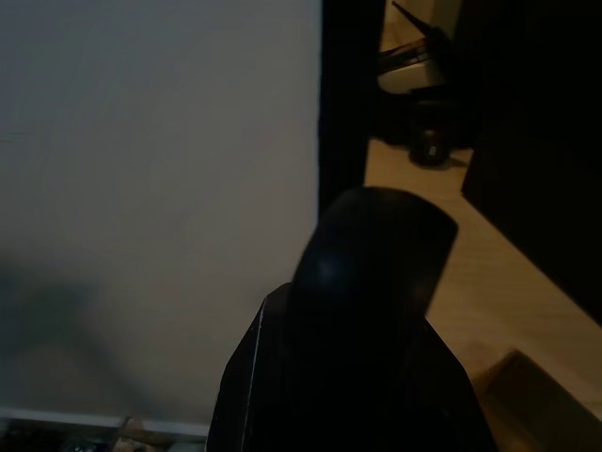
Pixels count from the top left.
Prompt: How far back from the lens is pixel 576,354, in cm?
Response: Roughly 83.5 centimetres.

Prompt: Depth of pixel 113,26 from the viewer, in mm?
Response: Roughly 209 millimetres.

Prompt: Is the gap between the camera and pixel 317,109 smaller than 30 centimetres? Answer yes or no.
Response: Yes.

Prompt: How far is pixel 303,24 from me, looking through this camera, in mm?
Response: Roughly 201 millimetres.

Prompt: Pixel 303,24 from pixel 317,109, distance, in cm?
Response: Roughly 5.0 centimetres.

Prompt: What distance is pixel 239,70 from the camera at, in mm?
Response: Roughly 220 millimetres.

